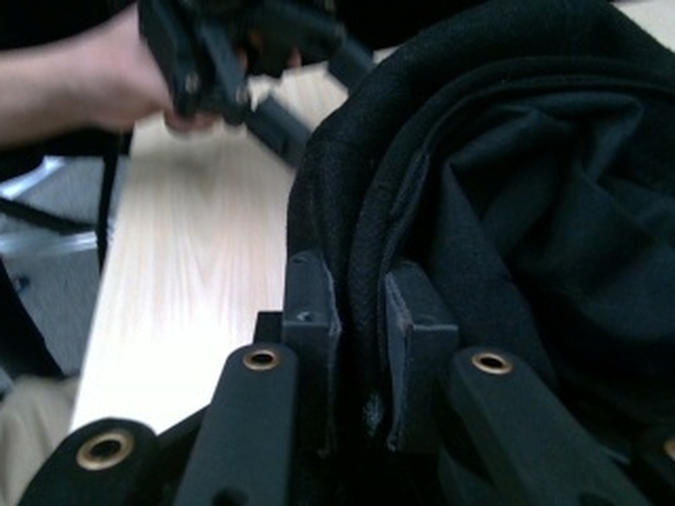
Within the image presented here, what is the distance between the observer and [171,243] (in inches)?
11.99

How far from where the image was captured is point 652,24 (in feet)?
1.33

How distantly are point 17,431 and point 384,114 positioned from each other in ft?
1.29

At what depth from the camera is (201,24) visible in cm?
21.4

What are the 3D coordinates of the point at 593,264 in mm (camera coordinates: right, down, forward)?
(68, 3, 127)

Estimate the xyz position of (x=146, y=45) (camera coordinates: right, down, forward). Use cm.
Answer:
(-9.5, -10.4, 22.0)

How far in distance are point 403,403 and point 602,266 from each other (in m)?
0.08

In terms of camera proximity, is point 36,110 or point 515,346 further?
point 36,110

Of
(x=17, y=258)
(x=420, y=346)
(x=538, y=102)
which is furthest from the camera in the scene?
(x=17, y=258)

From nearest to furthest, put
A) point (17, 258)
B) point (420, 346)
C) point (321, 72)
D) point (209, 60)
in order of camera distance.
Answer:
point (420, 346)
point (209, 60)
point (321, 72)
point (17, 258)

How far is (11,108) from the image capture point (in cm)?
27.4

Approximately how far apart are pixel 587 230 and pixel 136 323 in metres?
0.24

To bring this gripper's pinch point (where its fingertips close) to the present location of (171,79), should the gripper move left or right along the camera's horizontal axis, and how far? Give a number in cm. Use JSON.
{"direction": "left", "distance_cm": 7.6}

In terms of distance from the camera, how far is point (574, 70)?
125mm

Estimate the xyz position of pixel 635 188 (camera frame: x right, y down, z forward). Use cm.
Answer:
(8.7, -1.9, 14.0)

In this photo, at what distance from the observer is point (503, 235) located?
0.426 feet

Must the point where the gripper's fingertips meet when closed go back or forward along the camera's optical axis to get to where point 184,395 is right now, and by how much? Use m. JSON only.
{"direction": "forward", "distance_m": 0.122}

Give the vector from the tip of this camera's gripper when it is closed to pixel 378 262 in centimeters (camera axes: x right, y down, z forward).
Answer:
(0.8, -0.7, -1.9)

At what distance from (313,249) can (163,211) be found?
25.1 centimetres

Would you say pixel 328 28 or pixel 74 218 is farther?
pixel 74 218

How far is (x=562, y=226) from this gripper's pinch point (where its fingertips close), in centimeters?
6.5

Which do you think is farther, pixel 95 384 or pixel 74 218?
pixel 74 218

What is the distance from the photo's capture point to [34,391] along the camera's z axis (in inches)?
14.31

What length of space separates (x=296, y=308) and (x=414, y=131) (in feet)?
0.16

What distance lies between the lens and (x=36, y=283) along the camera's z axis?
1.21 meters

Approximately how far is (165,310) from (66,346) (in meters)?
1.00

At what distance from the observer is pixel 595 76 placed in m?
0.13
